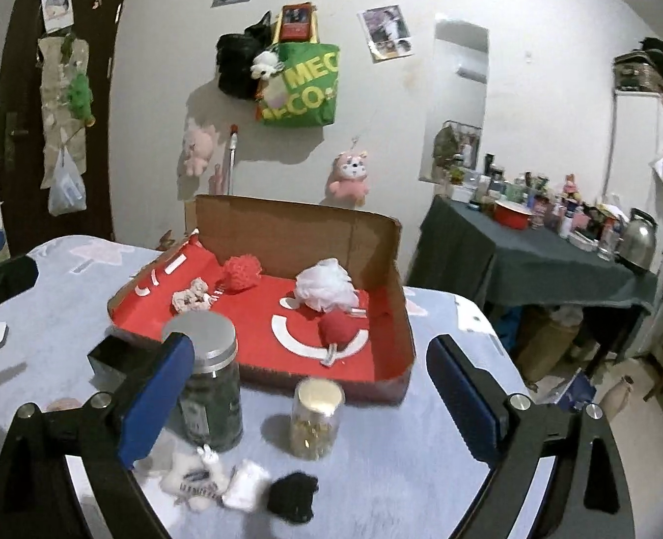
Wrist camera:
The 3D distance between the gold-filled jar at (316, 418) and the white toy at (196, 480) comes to 11.6 centimeters.
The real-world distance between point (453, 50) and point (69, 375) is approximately 168.3 centimeters.
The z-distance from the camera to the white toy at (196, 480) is 18.6 centimeters.
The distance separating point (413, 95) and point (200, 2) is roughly 119.2 centimeters.
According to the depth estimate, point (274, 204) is 48.4 centimeters from the camera.
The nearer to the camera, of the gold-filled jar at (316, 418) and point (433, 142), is the gold-filled jar at (316, 418).
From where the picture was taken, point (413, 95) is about 119.5 centimeters away.
